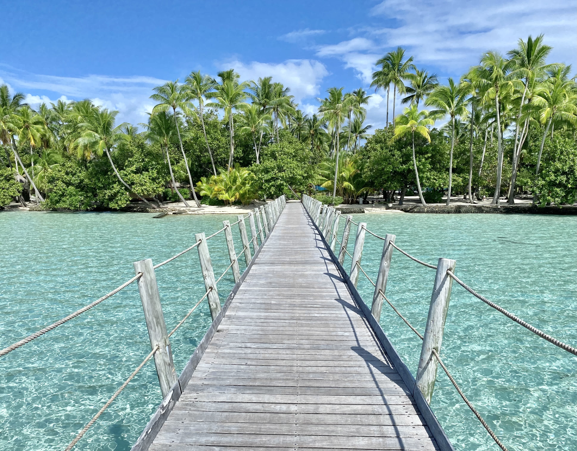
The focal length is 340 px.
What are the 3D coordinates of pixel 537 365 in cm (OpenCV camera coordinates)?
(383, 215, 530)

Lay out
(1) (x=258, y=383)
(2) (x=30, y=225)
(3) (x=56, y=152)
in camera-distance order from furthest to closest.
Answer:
(3) (x=56, y=152) > (2) (x=30, y=225) > (1) (x=258, y=383)

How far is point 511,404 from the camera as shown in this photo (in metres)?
4.41

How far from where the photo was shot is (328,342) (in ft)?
14.3

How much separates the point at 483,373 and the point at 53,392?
6104 millimetres

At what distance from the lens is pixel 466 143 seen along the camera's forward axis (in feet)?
115

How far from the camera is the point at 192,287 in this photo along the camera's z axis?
9180 millimetres

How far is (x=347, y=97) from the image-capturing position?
106 feet

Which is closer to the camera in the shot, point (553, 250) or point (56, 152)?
point (553, 250)

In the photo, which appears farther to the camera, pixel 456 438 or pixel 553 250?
pixel 553 250

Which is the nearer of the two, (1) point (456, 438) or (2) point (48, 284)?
(1) point (456, 438)

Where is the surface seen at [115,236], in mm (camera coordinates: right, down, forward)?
(-9001, 585, 17922)

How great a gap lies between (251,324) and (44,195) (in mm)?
49124

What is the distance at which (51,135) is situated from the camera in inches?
1588

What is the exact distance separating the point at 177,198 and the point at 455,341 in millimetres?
37503

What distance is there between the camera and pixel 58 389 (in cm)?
479

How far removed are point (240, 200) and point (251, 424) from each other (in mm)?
31713

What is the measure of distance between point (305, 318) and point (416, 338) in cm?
237

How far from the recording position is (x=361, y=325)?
4848 mm

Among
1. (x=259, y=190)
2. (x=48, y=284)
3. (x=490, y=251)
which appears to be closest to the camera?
(x=48, y=284)

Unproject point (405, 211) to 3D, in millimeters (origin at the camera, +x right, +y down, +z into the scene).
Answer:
(10258, -1222, 30234)

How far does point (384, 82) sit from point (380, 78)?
0.66 m

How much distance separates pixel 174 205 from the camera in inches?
1395
